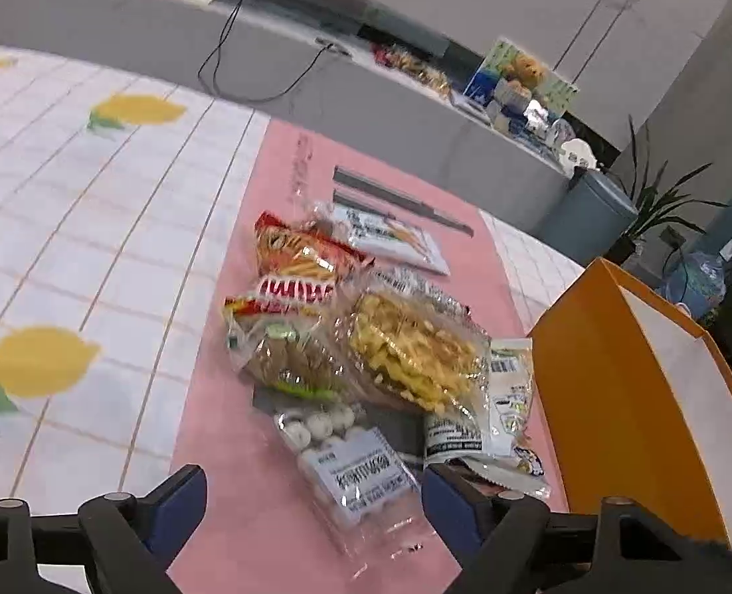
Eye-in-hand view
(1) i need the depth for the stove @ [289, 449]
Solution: I don't see the stove anywhere in the frame.
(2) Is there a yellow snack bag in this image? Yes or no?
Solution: yes
